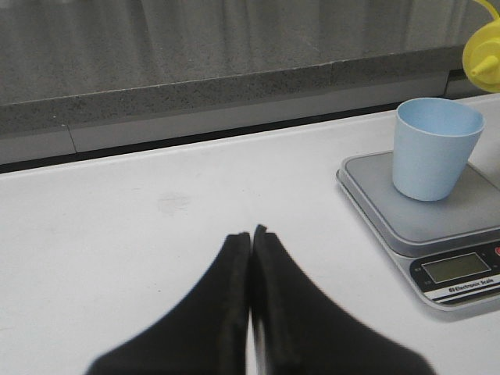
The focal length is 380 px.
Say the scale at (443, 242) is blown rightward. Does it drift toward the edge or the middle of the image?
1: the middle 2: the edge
2: the edge
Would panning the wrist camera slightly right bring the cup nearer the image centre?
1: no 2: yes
2: yes
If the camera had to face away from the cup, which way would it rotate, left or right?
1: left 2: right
1: left
